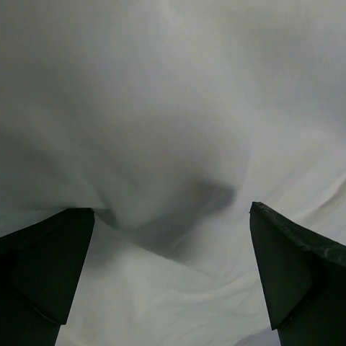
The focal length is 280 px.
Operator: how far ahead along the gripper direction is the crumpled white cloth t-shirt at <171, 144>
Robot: approx. 0.023 m
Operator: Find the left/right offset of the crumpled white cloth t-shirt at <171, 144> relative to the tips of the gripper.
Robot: right: 0.001 m
